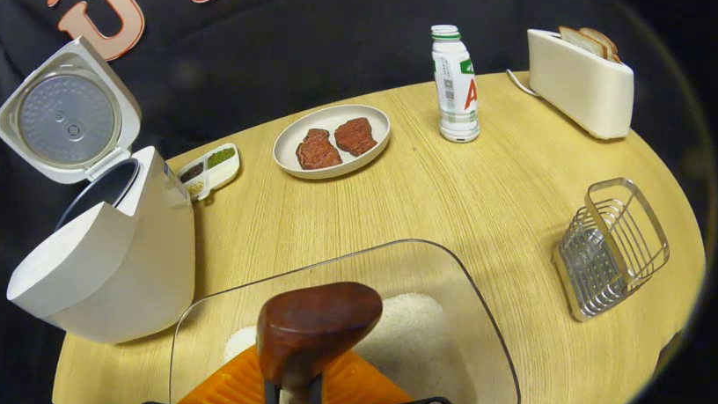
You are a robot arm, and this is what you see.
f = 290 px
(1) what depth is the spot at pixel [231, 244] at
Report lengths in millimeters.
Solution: 355 mm.
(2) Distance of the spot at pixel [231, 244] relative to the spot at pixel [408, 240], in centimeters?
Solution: I get 23.6 cm.
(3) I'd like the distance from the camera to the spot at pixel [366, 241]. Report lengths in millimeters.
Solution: The depth is 311 mm.
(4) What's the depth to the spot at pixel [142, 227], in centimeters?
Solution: Approximately 21.3 cm.
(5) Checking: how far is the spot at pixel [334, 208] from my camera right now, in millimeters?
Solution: Approximately 362 mm.
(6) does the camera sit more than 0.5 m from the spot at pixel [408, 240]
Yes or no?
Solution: no
